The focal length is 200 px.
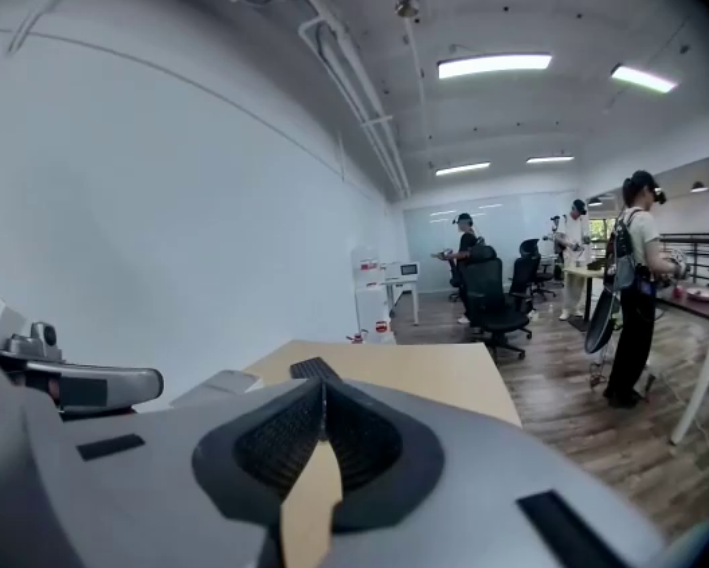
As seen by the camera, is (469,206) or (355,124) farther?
(469,206)

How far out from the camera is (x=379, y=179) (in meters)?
4.00

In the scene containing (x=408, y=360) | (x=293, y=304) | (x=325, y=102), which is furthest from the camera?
(x=325, y=102)

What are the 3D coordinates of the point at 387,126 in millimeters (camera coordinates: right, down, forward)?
(438, -1847, 2048)

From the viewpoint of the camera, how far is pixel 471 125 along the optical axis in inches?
129.20

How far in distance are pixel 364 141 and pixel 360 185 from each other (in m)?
1.11

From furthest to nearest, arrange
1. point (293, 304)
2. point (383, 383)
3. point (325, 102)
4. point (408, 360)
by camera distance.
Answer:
point (325, 102) > point (293, 304) > point (408, 360) > point (383, 383)

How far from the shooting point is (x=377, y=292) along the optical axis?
2.08 metres

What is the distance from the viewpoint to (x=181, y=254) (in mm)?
574

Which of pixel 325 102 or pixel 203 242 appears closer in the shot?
pixel 203 242

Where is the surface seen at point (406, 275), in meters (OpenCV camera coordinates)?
(0.809, -0.123, 3.162)

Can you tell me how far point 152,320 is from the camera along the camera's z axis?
462 millimetres

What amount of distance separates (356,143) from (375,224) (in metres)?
1.35

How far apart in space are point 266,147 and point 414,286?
8.910ft

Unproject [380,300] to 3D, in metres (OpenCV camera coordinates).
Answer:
(0.269, 0.165, 2.085)

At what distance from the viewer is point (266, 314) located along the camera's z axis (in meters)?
0.97

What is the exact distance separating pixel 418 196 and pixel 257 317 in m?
4.70

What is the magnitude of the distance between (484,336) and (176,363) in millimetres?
2861

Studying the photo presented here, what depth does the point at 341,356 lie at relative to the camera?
0.88 metres

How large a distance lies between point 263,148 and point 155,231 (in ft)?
2.72

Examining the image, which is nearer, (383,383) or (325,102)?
(383,383)

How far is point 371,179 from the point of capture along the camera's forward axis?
337.1cm

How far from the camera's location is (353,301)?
2.09 metres
